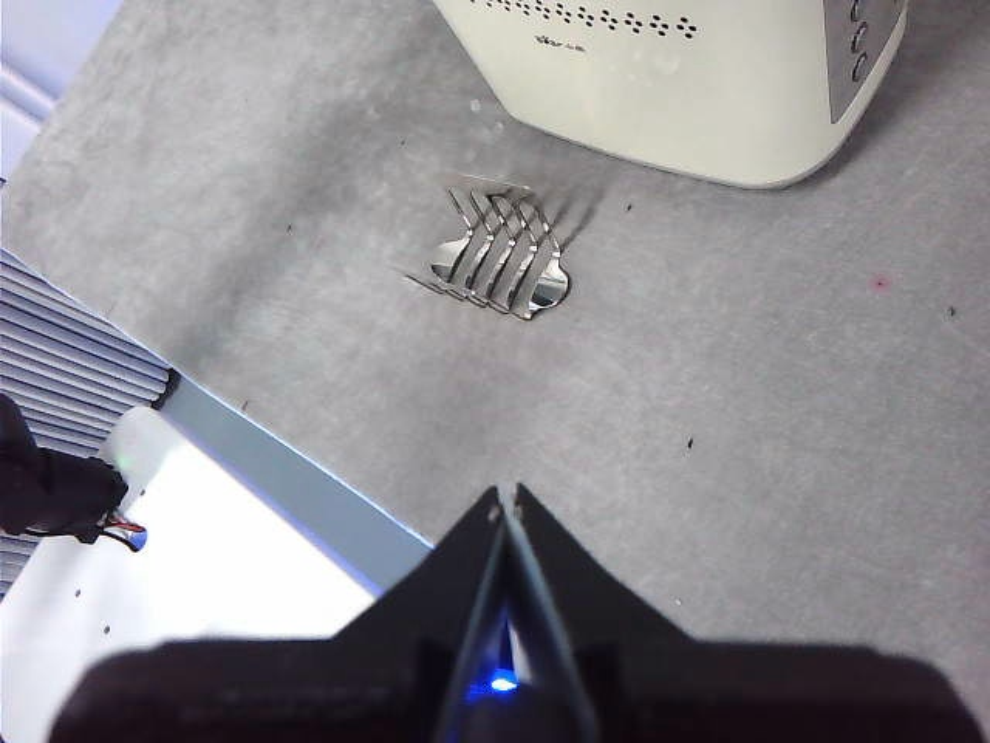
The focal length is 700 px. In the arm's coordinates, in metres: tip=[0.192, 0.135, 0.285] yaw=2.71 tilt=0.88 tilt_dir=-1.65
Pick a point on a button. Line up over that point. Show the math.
Button: at (857, 45)
Going straight down, the gripper lands at: (713, 644)
Offset right in the image ≈ 0.111 m
Offset up in the image ≈ 0.265 m
Image right, in the arm's axes = (cos(yaw), sin(yaw)) = (cos(2.71), sin(2.71)) = (-0.908, 0.418)
Image up, in the arm's axes = (-sin(yaw), cos(yaw)) = (-0.418, -0.908)
Move = offset right × image right + offset up × image up = 0.111 × (-0.908, 0.418) + 0.265 × (-0.418, -0.908) = (-0.212, -0.194) m
New position = tip + move = (0.192, 0.135) + (-0.212, -0.194) = (-0.020, -0.059) m
Distance to move = √((-0.212)² + (-0.194)²) = 0.287 m
Lined up before moving (within 0.02 m)? 0.287 ≥ 0.02, so no
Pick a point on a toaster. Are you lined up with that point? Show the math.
Toaster: at (727, 92)
Going straight down, the gripper lands at: (713, 644)
Offset right in the image ≈ 0.049 m
Offset up in the image ≈ 0.243 m
Image right, in the arm's axes = (cos(yaw), sin(yaw)) = (cos(2.71), sin(2.71)) = (-0.908, 0.418)
Image up, in the arm's axes = (-sin(yaw), cos(yaw)) = (-0.418, -0.908)
Move = offset right × image right + offset up × image up = 0.049 × (-0.908, 0.418) + 0.243 × (-0.418, -0.908) = (-0.146, -0.200) m
New position = tip + move = (0.192, 0.135) + (-0.146, -0.200) = (0.046, -0.065) m
Distance to move = √((-0.146)² + (-0.200)²) = 0.248 m
Lined up (within 0.02 m)? 0.248 ≥ 0.02, so no
